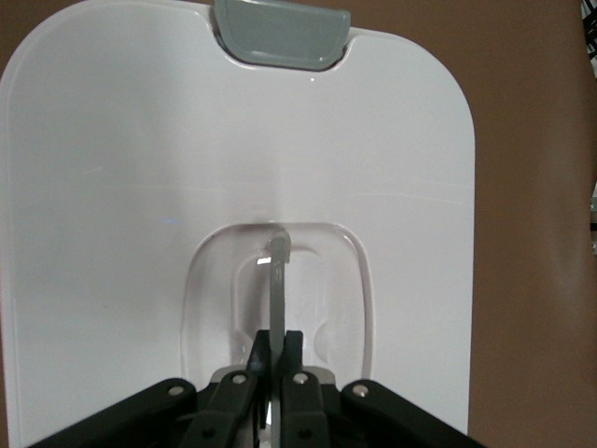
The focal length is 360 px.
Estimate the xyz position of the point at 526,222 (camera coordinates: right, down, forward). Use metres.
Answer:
(0.284, -0.007, 0.453)

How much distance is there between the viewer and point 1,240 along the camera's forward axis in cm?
14.7

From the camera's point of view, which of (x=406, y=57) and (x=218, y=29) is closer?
(x=218, y=29)

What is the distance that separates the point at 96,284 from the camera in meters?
0.159

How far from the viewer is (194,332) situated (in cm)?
17.2

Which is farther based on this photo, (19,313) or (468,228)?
(468,228)

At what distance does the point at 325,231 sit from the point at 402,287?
0.053m

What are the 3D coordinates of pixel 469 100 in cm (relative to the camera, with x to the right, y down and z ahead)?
(20.1, -15.3, 43.0)

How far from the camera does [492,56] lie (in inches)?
17.40

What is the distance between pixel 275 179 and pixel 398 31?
1.039 feet

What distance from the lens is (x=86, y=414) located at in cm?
15.9

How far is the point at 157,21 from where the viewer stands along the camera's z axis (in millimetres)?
164

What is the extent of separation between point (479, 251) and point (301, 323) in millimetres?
323

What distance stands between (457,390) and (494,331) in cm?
27.8

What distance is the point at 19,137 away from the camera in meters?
0.151

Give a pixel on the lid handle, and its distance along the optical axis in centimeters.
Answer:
[277,279], 15.3 centimeters

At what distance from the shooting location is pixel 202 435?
8.6cm

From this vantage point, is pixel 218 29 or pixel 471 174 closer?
pixel 218 29
